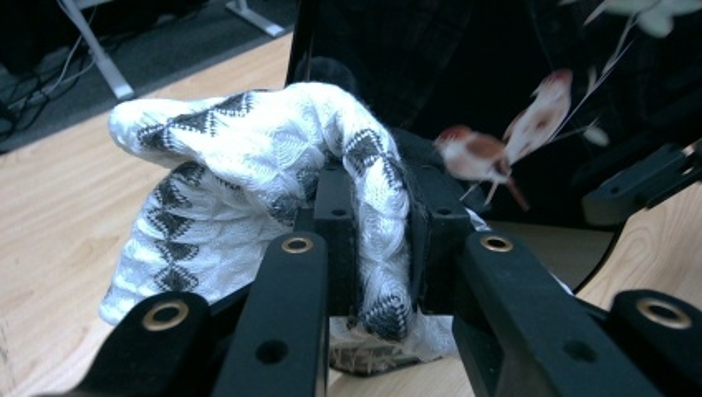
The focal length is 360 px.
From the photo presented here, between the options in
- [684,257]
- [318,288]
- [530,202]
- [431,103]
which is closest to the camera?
[318,288]

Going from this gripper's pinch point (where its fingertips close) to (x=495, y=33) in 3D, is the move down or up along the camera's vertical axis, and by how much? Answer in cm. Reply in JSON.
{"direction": "up", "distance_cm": 4.6}

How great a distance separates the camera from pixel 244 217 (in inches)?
3.96

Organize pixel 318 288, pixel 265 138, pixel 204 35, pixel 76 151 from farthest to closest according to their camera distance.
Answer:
pixel 204 35 > pixel 76 151 > pixel 265 138 > pixel 318 288

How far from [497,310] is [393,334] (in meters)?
0.029

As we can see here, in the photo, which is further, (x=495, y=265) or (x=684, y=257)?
(x=684, y=257)

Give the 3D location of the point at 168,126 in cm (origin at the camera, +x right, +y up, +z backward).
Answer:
(-4.5, 1.8, -8.9)

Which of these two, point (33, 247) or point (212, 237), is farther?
point (33, 247)

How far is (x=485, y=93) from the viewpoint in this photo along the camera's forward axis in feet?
0.393

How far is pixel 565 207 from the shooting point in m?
0.163

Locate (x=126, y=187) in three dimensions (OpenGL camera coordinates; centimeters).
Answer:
(-21.1, 1.0, -33.6)

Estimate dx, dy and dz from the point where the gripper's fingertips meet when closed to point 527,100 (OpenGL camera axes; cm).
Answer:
(5.5, 2.9, -1.3)

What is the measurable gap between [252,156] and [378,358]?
0.542ft

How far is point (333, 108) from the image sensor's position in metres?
0.095

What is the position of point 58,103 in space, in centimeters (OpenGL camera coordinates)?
(-124.5, 40.8, -151.9)

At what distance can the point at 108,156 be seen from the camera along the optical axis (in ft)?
1.193

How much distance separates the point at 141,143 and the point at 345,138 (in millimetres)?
52

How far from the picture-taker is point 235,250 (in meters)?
0.105

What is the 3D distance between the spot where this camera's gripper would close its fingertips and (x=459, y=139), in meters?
0.045

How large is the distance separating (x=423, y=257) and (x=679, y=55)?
0.119m

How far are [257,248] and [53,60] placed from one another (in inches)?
87.42

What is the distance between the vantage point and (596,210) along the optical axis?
0.155 metres

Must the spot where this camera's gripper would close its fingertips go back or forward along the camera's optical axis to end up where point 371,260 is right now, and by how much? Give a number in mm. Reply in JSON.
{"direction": "back", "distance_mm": 23}

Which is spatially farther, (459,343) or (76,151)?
(76,151)

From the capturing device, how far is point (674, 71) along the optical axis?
0.124m

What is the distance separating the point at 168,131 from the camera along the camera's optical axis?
8.8 centimetres

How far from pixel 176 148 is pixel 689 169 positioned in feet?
0.612
